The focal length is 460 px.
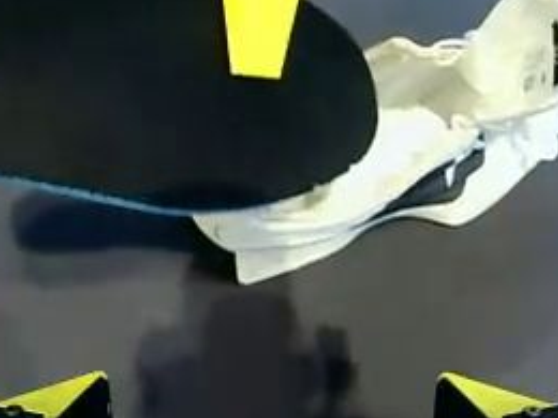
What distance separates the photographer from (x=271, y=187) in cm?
14.8

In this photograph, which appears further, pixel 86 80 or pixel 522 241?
pixel 522 241

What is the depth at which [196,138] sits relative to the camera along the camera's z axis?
13.1cm

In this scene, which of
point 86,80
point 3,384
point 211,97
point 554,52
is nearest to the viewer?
point 86,80

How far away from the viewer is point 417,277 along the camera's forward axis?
0.986 feet

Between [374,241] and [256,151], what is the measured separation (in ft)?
0.591

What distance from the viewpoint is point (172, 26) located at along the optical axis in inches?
5.09

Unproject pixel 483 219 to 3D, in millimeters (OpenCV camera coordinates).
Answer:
(153, 8, 314)

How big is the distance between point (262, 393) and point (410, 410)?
101 millimetres

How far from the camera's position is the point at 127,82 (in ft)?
0.389

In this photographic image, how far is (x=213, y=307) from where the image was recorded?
288 millimetres

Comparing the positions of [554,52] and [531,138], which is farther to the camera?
[531,138]

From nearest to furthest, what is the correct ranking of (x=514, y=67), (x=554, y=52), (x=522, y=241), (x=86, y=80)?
(x=86, y=80)
(x=554, y=52)
(x=514, y=67)
(x=522, y=241)

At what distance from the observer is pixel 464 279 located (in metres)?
0.302

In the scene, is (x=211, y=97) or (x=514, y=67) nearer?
(x=211, y=97)

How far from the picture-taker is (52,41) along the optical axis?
10.6cm

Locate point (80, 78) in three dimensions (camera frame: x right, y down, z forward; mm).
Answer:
(-53, -35, 110)

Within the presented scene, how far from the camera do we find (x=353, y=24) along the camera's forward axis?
1.156 feet

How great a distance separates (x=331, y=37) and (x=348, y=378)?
209mm

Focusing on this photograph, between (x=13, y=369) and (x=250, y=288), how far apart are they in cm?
17.9

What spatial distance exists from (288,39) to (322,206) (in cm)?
9.0

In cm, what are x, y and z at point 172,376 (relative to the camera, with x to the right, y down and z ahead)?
(-6.8, 10.8, 27.4)

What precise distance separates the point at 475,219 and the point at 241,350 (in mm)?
191
